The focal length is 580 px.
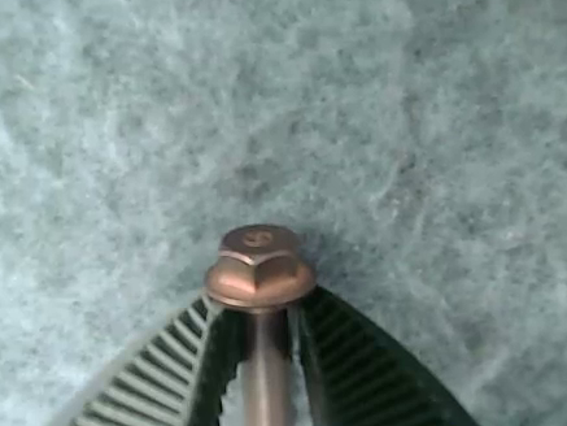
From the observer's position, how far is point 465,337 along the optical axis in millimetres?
122

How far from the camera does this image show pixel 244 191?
11.5 centimetres

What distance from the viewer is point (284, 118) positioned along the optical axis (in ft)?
0.36

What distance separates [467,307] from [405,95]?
46 mm

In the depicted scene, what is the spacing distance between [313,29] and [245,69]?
0.01m

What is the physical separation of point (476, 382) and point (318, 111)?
68 mm

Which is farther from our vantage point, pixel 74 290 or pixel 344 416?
pixel 74 290

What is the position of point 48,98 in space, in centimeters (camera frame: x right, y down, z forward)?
(-4.3, -2.1, 11.1)

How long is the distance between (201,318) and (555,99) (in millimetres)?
77

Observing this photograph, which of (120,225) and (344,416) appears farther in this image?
(120,225)

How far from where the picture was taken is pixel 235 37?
0.11 meters

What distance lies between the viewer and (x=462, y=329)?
12.2 centimetres

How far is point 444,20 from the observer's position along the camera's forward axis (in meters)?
0.10

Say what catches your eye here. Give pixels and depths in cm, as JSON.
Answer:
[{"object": "bolt", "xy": [265, 369], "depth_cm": 11.2}]

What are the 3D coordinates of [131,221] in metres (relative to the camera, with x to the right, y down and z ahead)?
(-0.030, 0.002, 0.117)

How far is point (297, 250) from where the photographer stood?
10.6cm

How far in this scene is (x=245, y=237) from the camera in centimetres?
10.9

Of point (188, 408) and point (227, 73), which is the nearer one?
point (188, 408)
